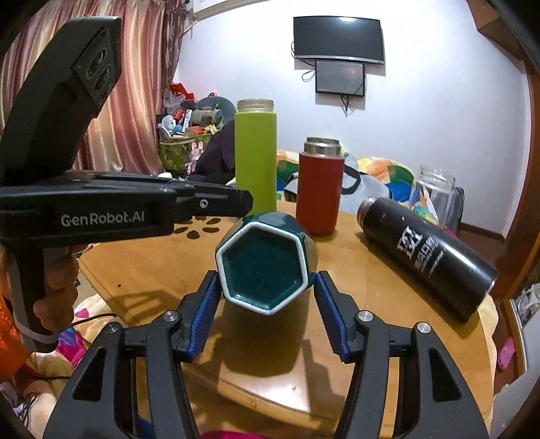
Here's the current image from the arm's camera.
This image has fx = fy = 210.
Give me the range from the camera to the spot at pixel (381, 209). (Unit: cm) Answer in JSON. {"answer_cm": 23.4}
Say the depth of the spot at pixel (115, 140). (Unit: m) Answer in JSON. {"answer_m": 1.356}
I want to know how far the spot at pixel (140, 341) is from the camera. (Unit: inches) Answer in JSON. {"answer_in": 2.4}
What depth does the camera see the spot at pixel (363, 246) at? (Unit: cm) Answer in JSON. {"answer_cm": 25.6}
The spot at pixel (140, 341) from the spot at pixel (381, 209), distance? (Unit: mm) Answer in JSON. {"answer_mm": 268}
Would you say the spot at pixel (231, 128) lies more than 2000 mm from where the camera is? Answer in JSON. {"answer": false}
